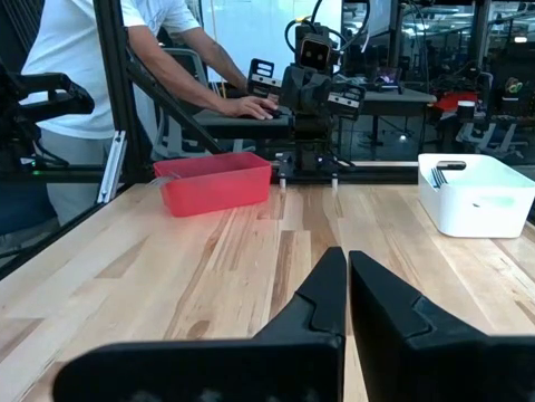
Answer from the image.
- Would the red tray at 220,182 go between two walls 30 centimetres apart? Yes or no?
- yes
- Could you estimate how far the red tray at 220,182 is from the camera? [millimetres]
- 602 millimetres.
